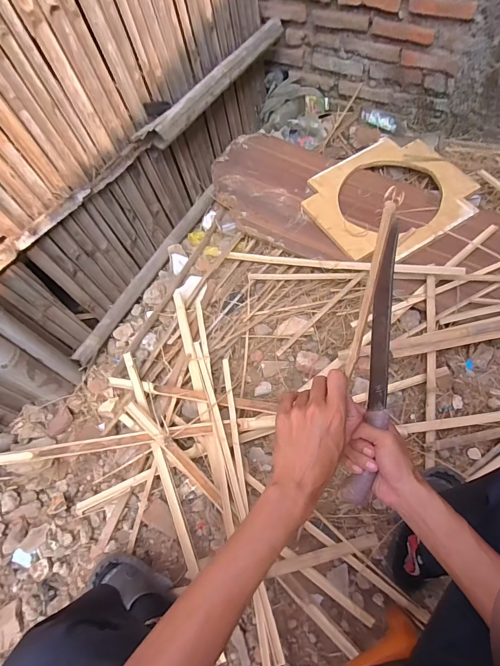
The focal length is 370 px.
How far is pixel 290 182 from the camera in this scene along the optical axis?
1.327 metres

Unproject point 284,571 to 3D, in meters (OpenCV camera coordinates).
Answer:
(0.077, 0.532, 0.737)

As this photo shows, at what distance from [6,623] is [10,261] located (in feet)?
2.668

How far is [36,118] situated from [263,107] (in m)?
0.938

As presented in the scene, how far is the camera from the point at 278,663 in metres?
0.648

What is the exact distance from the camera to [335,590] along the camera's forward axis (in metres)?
0.710

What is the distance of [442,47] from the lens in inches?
48.80

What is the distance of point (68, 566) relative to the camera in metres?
0.844

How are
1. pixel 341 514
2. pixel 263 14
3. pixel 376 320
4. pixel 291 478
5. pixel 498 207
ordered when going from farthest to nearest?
pixel 263 14
pixel 498 207
pixel 341 514
pixel 376 320
pixel 291 478

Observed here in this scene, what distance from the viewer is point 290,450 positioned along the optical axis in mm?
379

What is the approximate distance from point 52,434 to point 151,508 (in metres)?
0.350

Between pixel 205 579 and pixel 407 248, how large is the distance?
1045 millimetres

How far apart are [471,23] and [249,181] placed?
793 millimetres

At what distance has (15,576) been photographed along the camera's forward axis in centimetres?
84.8

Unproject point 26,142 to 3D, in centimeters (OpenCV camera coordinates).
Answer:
(-47.3, -39.6, 90.9)

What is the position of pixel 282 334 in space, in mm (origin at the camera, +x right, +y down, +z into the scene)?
(100, 14, 1065)

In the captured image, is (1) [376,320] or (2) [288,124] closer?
(1) [376,320]

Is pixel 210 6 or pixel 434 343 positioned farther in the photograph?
pixel 210 6

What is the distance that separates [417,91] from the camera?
136.2cm

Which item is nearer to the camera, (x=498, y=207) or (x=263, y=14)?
(x=498, y=207)

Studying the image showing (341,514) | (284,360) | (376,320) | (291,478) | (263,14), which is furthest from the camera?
(263,14)

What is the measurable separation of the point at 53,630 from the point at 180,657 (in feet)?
0.544

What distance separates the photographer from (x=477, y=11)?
3.760 ft
